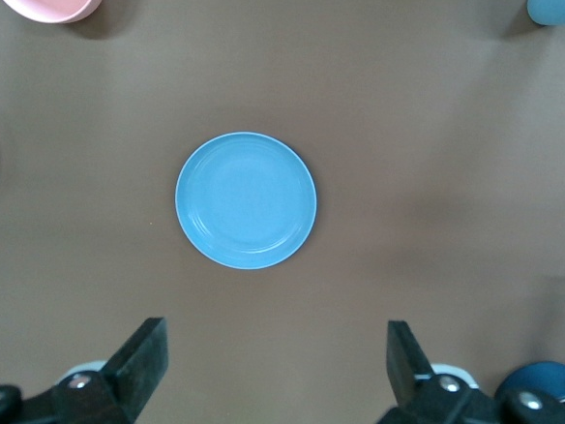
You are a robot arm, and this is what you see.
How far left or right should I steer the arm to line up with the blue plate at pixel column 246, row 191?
Left by 7.1 cm.

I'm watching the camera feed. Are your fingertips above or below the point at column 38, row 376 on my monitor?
Above.

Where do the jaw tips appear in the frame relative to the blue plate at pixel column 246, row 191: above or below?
Below.

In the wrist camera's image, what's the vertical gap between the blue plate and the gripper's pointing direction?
Up by 1.8 cm.

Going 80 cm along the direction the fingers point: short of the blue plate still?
No.

